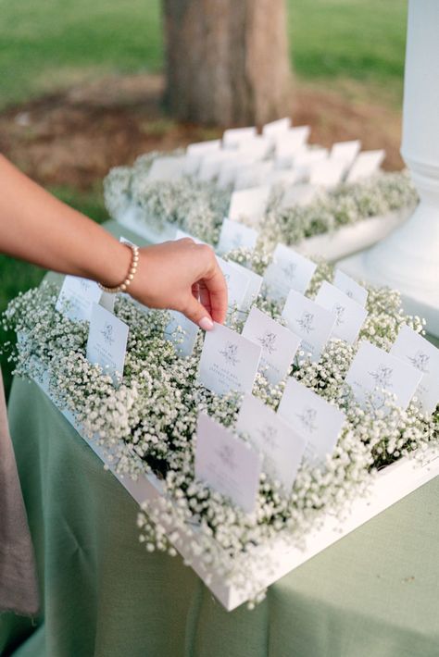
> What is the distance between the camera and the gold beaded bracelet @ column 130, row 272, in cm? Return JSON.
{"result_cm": 116.5}
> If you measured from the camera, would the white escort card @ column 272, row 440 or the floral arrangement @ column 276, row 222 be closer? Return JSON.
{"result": "white escort card"}
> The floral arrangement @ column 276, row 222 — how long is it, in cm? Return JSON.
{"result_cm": 55.3}
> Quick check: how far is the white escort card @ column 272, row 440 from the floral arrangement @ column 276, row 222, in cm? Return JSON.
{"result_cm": 82.9}
